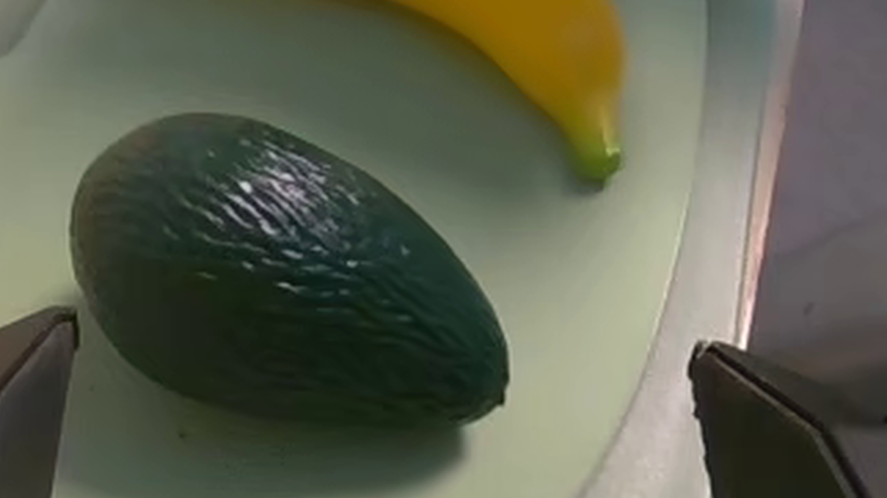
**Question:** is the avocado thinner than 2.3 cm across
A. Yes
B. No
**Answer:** B. No

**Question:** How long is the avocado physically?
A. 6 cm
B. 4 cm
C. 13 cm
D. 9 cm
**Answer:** D. 9 cm

